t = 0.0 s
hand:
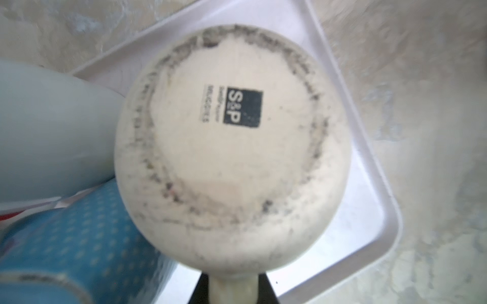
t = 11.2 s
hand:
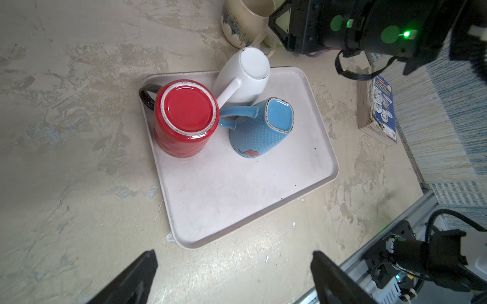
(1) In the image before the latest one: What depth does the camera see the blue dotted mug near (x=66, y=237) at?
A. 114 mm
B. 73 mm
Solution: B
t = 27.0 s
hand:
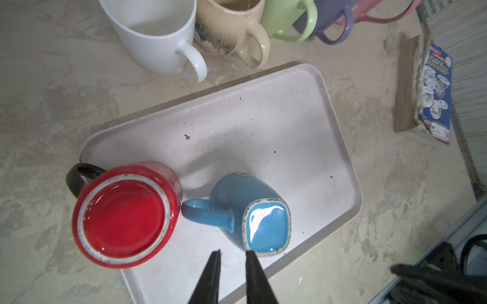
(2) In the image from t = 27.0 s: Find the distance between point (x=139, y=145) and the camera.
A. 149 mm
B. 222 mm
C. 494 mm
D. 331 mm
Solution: B
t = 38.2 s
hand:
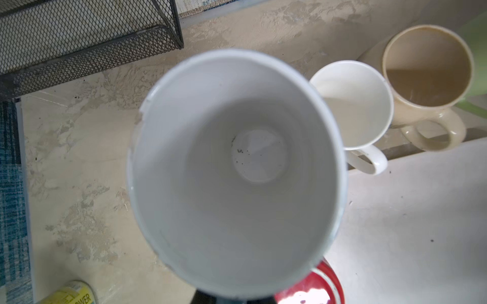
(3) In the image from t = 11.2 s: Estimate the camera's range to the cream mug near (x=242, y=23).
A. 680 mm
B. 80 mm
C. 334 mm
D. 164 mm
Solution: C
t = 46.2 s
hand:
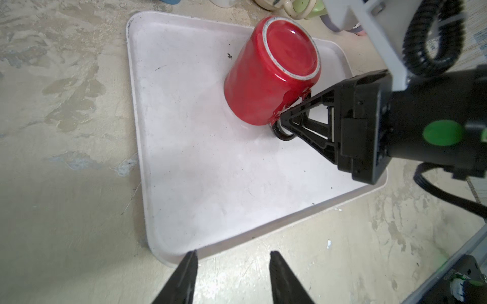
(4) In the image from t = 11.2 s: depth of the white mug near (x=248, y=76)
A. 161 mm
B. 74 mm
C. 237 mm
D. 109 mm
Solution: C
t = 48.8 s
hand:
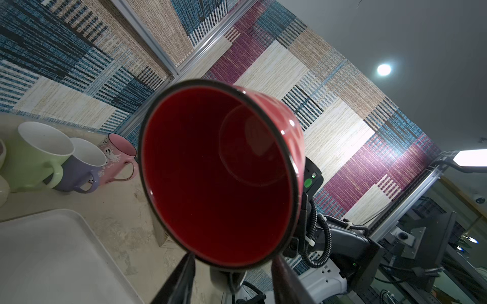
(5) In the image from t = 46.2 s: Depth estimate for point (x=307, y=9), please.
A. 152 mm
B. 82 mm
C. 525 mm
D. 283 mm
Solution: D
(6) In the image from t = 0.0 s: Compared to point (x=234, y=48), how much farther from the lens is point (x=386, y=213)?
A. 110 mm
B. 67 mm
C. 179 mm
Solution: A
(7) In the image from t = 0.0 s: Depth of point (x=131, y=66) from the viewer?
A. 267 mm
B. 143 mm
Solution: B
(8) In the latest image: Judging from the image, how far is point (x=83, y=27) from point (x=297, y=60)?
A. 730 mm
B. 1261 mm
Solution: A
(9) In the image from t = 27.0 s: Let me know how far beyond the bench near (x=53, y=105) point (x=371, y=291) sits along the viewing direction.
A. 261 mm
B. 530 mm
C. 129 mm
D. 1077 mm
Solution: C
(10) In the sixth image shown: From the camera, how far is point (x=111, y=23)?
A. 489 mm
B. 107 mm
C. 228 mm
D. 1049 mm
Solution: A
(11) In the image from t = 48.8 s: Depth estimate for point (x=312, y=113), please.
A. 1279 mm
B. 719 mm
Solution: B
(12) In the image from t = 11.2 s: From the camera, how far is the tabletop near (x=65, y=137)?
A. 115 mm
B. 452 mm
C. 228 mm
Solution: C
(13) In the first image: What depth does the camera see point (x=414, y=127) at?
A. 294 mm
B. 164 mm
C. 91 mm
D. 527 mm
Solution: B
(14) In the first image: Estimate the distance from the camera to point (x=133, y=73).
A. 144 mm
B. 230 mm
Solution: A
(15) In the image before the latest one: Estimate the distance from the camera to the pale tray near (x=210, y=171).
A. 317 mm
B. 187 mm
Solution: B
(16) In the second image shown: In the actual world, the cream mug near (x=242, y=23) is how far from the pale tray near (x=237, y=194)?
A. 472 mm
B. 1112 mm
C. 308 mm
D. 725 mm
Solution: C
